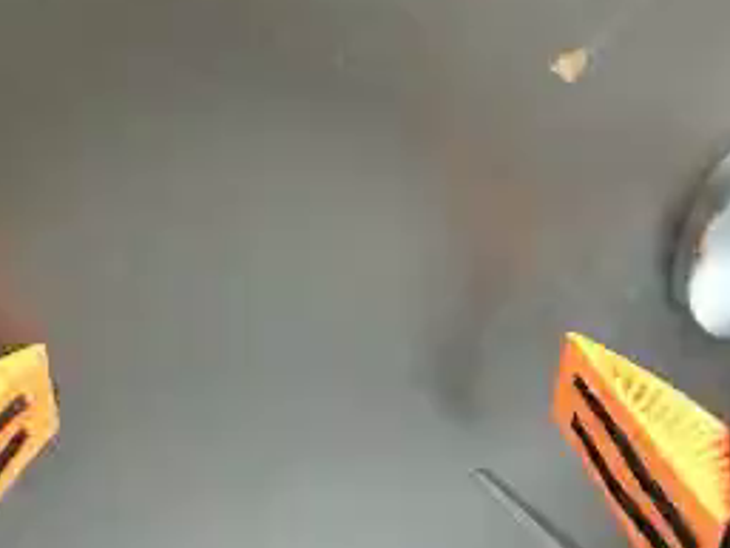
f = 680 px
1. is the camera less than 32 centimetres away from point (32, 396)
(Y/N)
Y.
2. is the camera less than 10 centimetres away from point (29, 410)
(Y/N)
N.
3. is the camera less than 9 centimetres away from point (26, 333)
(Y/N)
N.
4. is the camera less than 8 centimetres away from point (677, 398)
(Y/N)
N.
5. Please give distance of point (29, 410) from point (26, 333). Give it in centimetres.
~2.7 centimetres
